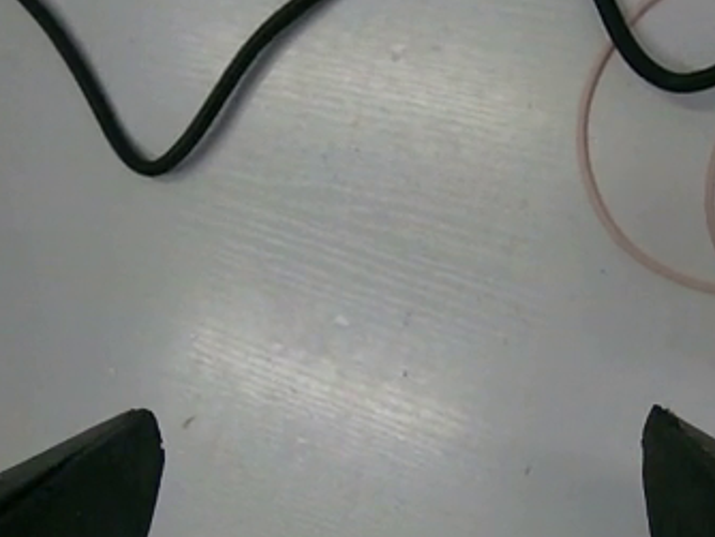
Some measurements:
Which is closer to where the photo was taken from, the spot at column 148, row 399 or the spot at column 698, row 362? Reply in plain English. Between the spot at column 148, row 399 and the spot at column 698, row 362, the one closer to the camera is the spot at column 698, row 362.
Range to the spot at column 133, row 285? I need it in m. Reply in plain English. The spot at column 133, row 285 lies at roughly 0.370 m from the camera.
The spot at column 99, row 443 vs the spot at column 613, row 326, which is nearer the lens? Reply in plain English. Of the two, the spot at column 99, row 443 and the spot at column 613, row 326, the one nearest the camera is the spot at column 99, row 443.
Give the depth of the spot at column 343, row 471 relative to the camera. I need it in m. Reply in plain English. The estimated depth of the spot at column 343, row 471 from the camera is 0.340 m.
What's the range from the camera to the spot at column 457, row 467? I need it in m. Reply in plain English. The camera sees the spot at column 457, row 467 at a depth of 0.323 m.
